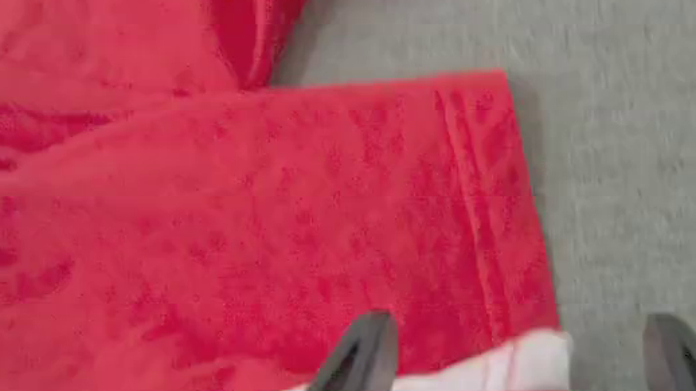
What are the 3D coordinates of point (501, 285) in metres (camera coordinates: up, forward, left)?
(-0.022, 0.156, -0.036)

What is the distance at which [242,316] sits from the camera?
0.584 feet

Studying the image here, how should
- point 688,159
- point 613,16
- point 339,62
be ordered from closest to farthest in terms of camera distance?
point 688,159 → point 613,16 → point 339,62

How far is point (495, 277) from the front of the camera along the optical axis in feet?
0.516

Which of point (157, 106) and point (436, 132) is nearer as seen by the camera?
point (436, 132)

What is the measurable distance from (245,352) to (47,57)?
11.0cm

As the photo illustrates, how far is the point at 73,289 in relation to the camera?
0.648ft

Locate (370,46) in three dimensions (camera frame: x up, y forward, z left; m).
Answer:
(0.044, 0.206, -0.007)

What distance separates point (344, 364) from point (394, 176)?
0.082m

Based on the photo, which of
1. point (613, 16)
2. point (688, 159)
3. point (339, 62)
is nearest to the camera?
point (688, 159)

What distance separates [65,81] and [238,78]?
53 mm

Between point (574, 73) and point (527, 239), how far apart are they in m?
0.050

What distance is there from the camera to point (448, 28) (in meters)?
0.197

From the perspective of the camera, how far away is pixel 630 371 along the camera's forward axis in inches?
5.55

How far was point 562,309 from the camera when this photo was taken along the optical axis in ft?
0.503

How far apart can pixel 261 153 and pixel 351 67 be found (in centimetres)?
4.2

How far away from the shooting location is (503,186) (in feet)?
0.534

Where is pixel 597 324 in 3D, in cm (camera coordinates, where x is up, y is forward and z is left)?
(-3.1, 14.8, -5.8)

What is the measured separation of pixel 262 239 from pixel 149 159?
3.8 centimetres

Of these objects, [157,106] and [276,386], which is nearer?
[276,386]

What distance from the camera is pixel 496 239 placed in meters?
0.159

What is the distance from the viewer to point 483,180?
0.164 metres
